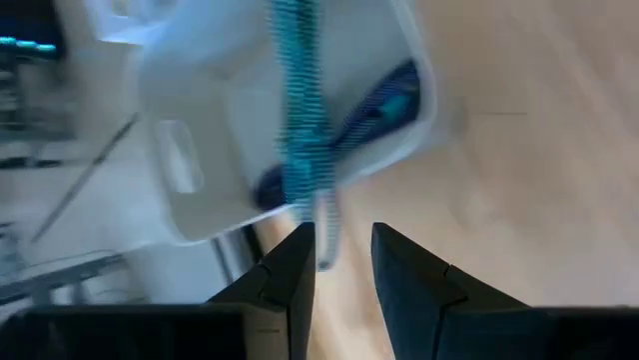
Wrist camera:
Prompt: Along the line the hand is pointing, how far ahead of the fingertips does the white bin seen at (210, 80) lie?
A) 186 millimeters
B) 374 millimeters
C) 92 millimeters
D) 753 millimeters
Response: A)

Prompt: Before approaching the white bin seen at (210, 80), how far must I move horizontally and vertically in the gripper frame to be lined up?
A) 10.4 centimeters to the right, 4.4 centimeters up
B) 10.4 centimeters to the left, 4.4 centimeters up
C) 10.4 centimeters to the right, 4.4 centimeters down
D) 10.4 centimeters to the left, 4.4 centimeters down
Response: B)

